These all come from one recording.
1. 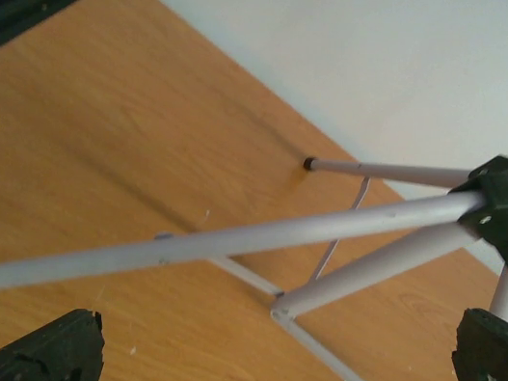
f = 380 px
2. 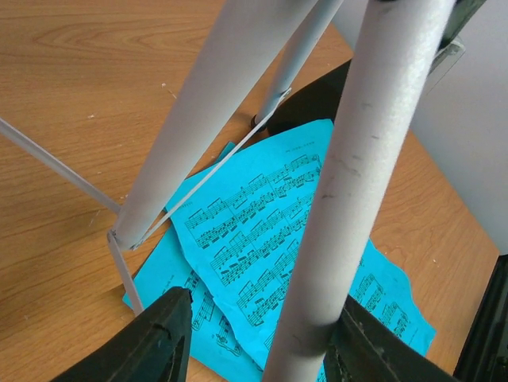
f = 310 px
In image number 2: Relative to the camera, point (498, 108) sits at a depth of 563 millimetres.
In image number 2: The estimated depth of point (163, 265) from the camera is 243 millimetres.
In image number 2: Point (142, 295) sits 225 millimetres from the camera.
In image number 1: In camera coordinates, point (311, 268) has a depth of 416 millimetres.
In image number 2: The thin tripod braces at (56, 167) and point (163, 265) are 111 millimetres apart.
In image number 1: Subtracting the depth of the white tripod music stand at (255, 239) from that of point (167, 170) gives 188 millimetres.
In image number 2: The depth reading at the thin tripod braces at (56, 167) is 236 millimetres.
